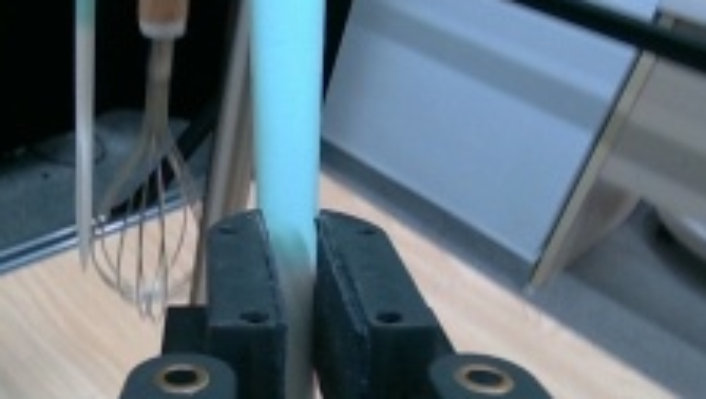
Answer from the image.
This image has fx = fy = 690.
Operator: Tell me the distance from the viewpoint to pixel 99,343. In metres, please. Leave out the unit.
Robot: 0.478
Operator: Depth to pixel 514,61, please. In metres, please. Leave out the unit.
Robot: 1.577
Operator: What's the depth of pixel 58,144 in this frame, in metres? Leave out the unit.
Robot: 1.800
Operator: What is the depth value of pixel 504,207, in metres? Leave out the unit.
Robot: 1.692
